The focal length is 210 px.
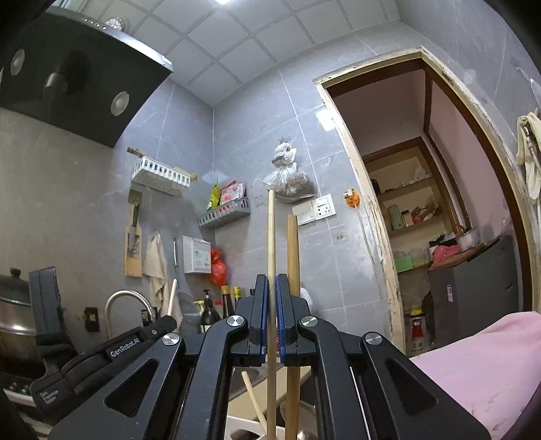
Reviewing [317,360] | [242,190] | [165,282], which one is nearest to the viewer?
[317,360]

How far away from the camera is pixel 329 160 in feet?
2.656

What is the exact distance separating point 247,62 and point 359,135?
138.5 centimetres

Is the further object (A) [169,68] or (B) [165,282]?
(B) [165,282]

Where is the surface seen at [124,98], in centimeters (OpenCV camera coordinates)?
(-47.6, -42.1, 46.4)

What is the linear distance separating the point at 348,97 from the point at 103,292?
1973 millimetres

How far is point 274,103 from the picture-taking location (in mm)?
1046

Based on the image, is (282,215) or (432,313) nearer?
(282,215)

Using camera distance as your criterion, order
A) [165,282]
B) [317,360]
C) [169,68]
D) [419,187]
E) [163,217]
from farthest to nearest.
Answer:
[419,187] → [163,217] → [165,282] → [169,68] → [317,360]

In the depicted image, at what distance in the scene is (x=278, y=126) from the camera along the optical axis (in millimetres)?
996

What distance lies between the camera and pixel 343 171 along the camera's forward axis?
2.523 feet

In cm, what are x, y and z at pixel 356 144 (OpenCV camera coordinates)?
(93.4, -85.8, 193.9)

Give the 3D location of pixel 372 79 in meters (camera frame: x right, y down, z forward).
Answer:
(0.591, -0.833, 0.858)

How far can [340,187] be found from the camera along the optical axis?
2.505 feet

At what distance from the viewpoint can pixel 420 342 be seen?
1.069 meters

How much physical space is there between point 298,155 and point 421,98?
143.3 cm

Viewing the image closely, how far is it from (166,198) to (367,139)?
1.997 metres

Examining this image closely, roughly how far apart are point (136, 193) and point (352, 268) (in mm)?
889

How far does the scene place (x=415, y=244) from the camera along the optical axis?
159.3 centimetres

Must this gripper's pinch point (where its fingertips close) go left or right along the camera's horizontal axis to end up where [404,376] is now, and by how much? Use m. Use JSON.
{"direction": "right", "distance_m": 0.046}

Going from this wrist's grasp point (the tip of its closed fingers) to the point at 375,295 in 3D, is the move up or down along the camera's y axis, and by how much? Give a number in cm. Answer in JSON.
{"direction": "down", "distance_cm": 20.1}

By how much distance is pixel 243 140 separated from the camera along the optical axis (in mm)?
1110

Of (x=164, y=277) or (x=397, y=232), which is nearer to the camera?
(x=164, y=277)

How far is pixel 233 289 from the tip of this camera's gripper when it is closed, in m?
0.794

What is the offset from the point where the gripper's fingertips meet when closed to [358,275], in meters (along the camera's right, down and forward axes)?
(0.314, 0.136, 0.537)

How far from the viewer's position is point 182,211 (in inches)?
36.43

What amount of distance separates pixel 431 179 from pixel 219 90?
6.709 feet
